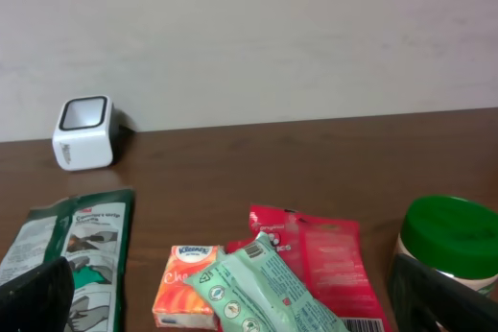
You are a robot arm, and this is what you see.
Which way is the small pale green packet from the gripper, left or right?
Right
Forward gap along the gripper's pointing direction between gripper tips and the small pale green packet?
0.080 metres
